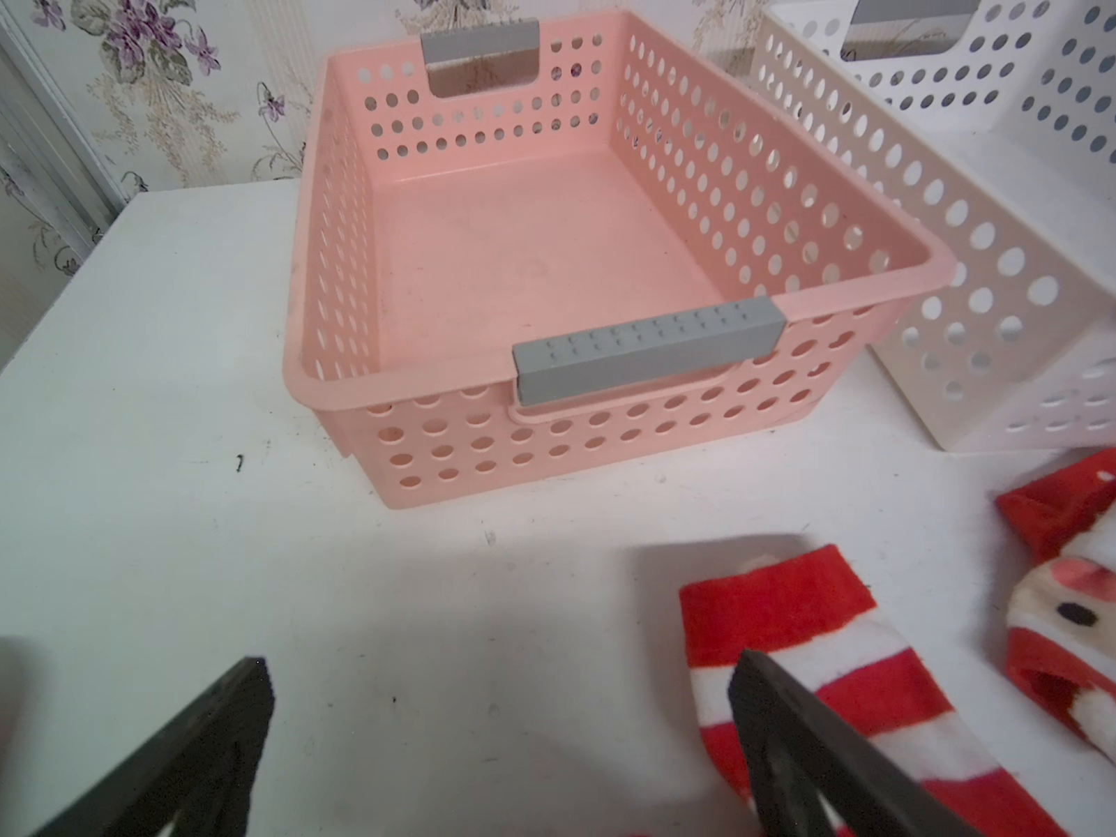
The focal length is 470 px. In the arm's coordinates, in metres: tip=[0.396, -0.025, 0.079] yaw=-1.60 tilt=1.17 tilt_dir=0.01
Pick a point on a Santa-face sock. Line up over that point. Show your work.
Santa-face sock: at (798, 612)
Going straight down, the gripper lands at: (525, 735)
Gap right in the picture ≈ 0.088 m
Gap up in the picture ≈ 0.027 m
Picture right, in the arm's axes = (cos(yaw), sin(yaw)) = (cos(-1.60), sin(-1.60)) = (-0.029, -1.000)
Picture up, in the arm's axes = (-sin(yaw), cos(yaw)) = (1.000, -0.029)
Move = gap right × picture right + gap up × picture up = 0.088 × (-0.029, -1.000) + 0.027 × (1.000, -0.029) = (0.024, -0.089) m
Goal = tip + move = (0.396, -0.025) + (0.024, -0.089) = (0.420, -0.114) m
Distance to move = √(0.024² + (-0.089)²) = 0.092 m
Already lined up (within 0.02 m)? 0.092 ≥ 0.02, so no
